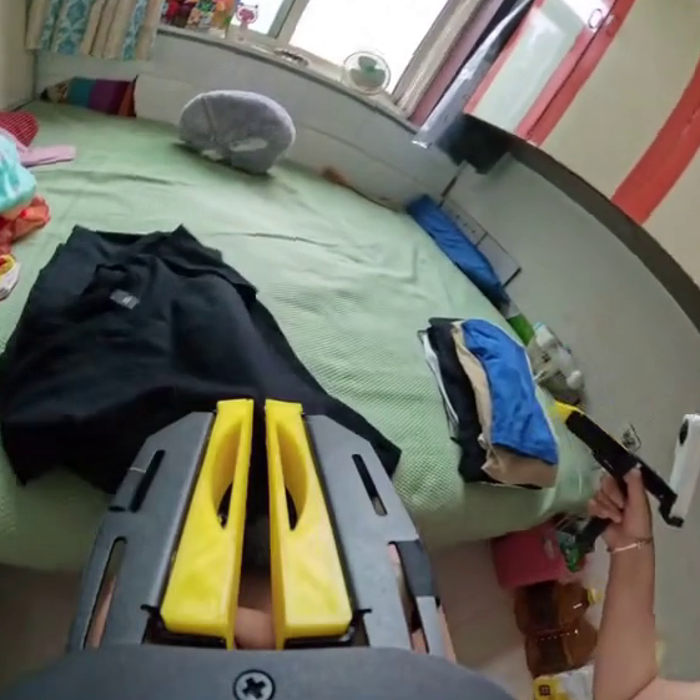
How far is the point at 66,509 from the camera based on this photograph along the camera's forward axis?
0.228 metres

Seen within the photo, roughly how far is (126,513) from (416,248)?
135.9 cm

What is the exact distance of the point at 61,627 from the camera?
1.101 feet

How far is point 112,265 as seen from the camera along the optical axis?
375mm

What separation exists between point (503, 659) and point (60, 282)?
4.945 ft

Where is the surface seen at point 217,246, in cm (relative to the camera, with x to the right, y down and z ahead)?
(-24.0, -20.5, 62.6)

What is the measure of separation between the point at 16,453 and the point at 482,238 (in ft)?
5.897

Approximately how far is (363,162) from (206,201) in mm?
1024

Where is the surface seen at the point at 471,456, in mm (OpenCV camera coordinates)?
(208, 166, 561)

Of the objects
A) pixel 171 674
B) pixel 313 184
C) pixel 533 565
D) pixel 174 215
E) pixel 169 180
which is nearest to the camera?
pixel 171 674

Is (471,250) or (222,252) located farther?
(471,250)

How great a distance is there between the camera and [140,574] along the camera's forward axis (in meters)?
0.051

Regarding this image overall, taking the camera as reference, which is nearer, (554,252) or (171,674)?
(171,674)

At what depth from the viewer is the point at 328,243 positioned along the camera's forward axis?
93.7cm

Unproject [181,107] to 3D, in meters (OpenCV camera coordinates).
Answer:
(-0.577, -0.990, 1.114)

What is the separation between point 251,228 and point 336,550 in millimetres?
787

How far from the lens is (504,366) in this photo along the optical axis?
2.083 feet

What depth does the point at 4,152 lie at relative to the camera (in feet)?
1.075

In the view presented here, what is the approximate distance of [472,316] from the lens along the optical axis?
1122mm

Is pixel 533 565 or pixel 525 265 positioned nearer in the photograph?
pixel 533 565

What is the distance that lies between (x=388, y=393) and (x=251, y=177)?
0.866 meters

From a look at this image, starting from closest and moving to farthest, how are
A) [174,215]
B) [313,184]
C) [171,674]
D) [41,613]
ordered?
[171,674]
[41,613]
[174,215]
[313,184]

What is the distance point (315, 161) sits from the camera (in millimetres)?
1475
